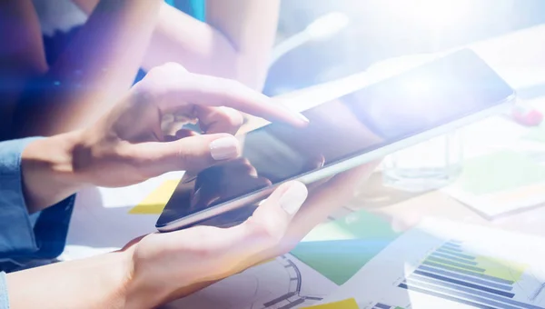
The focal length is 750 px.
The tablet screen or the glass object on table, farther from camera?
The glass object on table

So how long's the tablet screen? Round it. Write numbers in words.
Twenty-four centimetres

